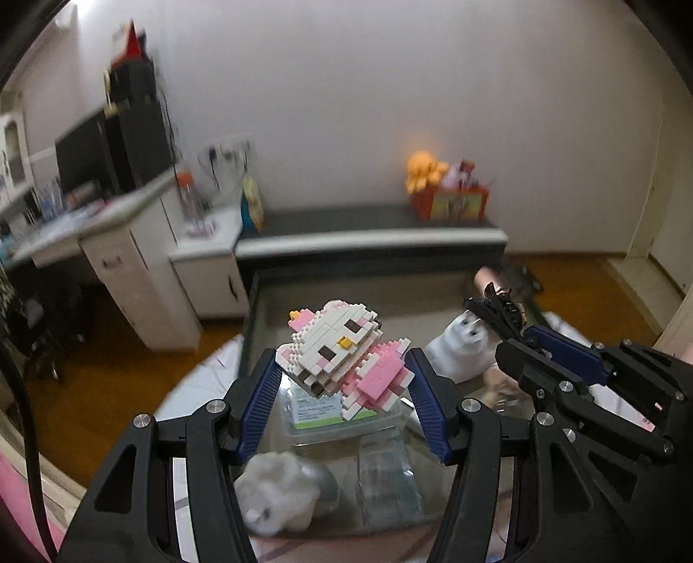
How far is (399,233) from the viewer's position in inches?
39.72

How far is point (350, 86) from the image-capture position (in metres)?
0.870

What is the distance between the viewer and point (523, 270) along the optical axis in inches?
54.87

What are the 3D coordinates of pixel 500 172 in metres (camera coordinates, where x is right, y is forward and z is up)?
(0.837, 1.129, 0.595)

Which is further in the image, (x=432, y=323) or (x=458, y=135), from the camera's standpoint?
(x=458, y=135)

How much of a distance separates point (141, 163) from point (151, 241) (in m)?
0.322

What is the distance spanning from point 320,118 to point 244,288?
30.56 inches

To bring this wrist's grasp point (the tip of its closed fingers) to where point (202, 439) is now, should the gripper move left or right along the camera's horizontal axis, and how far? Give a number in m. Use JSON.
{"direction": "left", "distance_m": 0.037}

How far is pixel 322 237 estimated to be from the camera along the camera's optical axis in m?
0.998

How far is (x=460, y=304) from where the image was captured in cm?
27.8

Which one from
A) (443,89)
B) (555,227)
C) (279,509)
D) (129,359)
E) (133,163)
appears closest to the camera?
(279,509)

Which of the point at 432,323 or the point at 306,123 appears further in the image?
the point at 306,123

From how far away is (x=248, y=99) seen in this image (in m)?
0.864

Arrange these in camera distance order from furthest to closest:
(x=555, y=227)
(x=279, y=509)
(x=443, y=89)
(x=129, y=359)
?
1. (x=555, y=227)
2. (x=129, y=359)
3. (x=443, y=89)
4. (x=279, y=509)

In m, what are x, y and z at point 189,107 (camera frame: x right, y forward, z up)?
(-0.659, 0.832, 0.776)

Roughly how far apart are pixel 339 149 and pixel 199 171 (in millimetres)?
651

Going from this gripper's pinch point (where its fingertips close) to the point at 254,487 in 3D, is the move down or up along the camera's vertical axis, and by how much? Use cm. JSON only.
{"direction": "down", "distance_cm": 6.6}

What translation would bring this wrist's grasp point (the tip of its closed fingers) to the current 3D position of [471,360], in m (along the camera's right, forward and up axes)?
(0.100, 0.050, -0.023)

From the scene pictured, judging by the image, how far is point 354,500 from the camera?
0.451 ft

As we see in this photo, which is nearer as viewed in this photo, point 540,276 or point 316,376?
point 316,376

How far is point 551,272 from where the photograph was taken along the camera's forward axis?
1.397m

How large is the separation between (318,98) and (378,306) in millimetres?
1010

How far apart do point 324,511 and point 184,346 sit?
3.822 ft

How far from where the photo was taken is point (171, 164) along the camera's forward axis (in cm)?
92.9

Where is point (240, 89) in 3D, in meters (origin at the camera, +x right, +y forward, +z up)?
(-0.414, 0.828, 0.809)

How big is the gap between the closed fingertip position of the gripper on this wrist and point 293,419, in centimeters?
7.4

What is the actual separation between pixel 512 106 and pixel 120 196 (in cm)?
180.2
